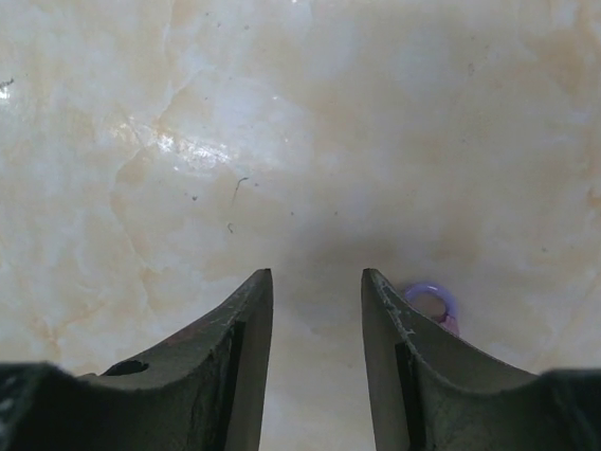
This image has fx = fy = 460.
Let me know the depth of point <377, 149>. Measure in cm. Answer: It's 14.3 cm away.
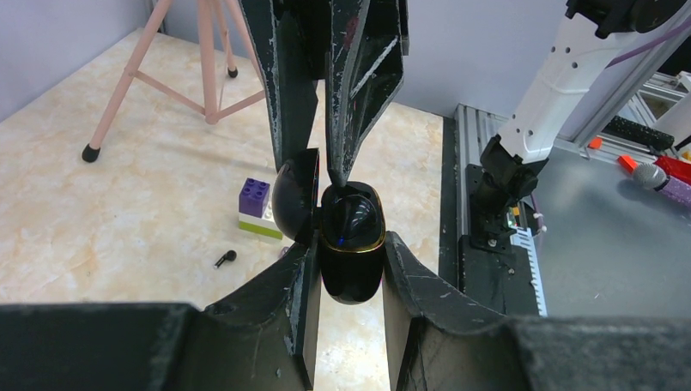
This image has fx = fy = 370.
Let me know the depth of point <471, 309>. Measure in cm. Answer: It's 7.8 cm away.
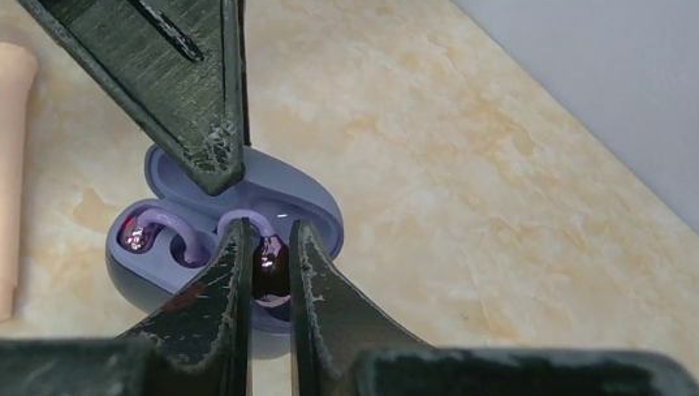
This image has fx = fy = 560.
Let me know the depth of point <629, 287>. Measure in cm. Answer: It's 52.1 cm away.
